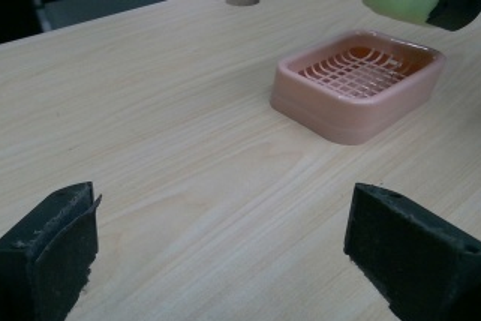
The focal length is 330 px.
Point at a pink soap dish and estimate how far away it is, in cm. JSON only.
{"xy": [357, 80], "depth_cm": 26.8}
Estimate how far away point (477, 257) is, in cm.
6.1
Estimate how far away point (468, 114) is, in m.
0.253
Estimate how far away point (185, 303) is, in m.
0.157
